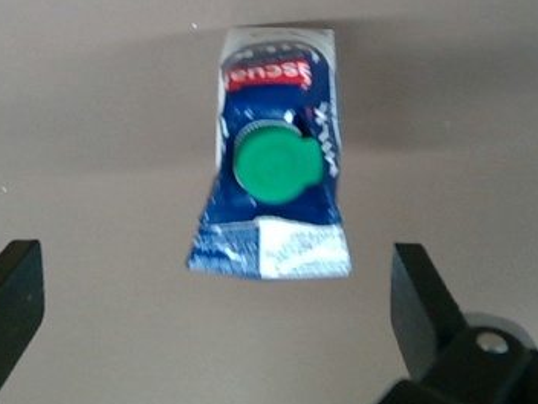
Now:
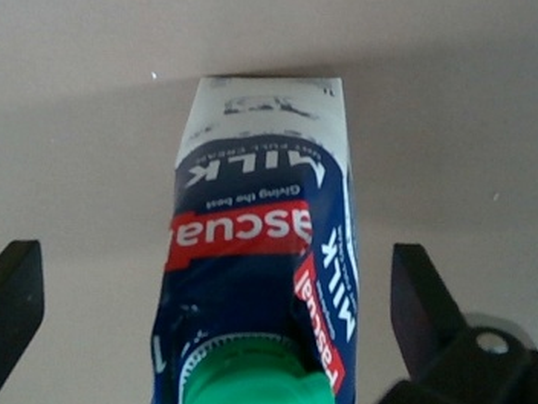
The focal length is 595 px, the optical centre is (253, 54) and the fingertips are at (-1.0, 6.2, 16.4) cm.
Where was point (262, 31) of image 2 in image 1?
out of view
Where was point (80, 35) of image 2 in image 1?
out of view
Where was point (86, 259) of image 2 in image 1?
[134, 170]
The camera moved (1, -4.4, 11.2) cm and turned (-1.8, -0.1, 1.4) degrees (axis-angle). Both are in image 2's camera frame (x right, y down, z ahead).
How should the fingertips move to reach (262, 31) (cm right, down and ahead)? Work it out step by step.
Same point in image 1: out of view, so can't triangulate
Estimated depth ~ 30.8 cm
Right of the camera = (x - centre x) * depth / focal length = (262 - 253) * 30.8 / 595 = 0.5 cm
Down from the camera = (y - centre y) * depth / focal length = (31 - 54) * 30.8 / 595 = -1.2 cm
Offset = (right, down, depth) - fingertips = (0.5, -1.2, 30.8) - (-1.0, 6.2, 16.4) = (1.5, -7.4, 14.4) cm
Between the fingers? no
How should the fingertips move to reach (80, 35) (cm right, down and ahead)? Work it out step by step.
Same point in image 1: out of view, so can't triangulate
Estimated depth ~ 31.4 cm
Right of the camera = (x - centre x) * depth / focal length = (80 - 253) * 31.4 / 595 = -9.1 cm
Down from the camera = (y - centre y) * depth / focal length = (35 - 54) * 31.4 / 595 = -1.0 cm
Offset = (right, down, depth) - fingertips = (-9.1, -1.0, 31.4) - (-1.0, 6.2, 16.4) = (-8.1, -7.2, 15.0) cm
Between the fingers? no
